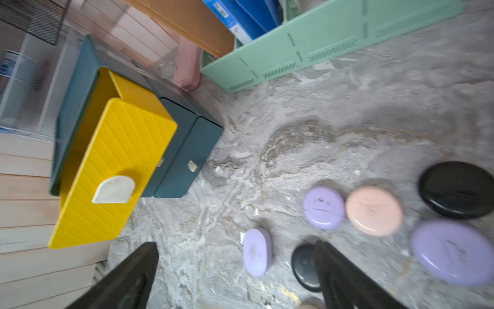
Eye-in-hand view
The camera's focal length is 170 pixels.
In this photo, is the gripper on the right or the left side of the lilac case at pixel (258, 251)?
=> left
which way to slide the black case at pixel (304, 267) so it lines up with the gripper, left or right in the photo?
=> left
